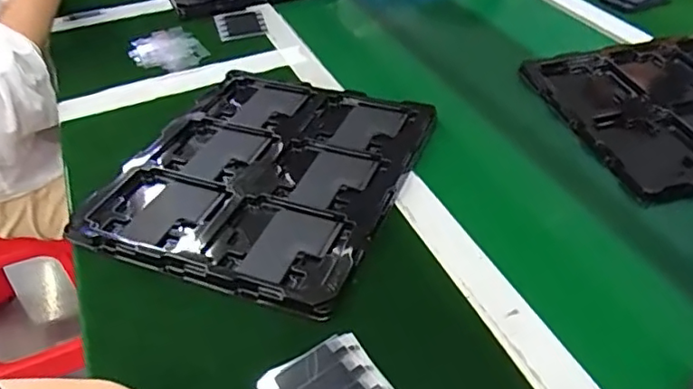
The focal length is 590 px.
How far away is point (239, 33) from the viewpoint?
0.91m

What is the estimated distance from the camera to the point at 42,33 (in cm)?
85.4

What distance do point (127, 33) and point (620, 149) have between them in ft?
2.42

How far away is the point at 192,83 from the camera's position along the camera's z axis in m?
0.81

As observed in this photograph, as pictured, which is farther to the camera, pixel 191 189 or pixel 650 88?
pixel 650 88

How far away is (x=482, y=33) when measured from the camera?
1.39m

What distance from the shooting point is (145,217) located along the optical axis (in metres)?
0.59

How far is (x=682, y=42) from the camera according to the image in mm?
836

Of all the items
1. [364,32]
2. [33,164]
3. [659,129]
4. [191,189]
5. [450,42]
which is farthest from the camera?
[450,42]

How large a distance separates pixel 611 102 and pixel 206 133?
493mm

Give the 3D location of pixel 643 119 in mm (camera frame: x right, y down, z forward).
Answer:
(351, -88, 698)

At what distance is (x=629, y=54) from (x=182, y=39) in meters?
0.64

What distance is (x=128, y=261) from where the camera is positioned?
0.55m

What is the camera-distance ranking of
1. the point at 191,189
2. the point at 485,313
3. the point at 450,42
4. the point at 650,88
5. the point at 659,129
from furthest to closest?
the point at 450,42
the point at 650,88
the point at 659,129
the point at 191,189
the point at 485,313

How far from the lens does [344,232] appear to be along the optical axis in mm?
552

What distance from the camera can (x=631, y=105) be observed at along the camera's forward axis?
0.72m

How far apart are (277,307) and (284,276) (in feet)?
0.11

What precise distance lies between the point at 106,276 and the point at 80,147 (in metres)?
0.21

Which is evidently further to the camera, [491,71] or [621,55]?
[491,71]

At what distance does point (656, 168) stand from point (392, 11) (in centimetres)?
64.0

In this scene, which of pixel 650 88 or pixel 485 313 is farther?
pixel 650 88

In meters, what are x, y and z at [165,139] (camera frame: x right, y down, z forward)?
(-0.208, -0.063, 0.679)

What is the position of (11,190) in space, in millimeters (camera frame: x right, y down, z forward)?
(-499, -6, 881)
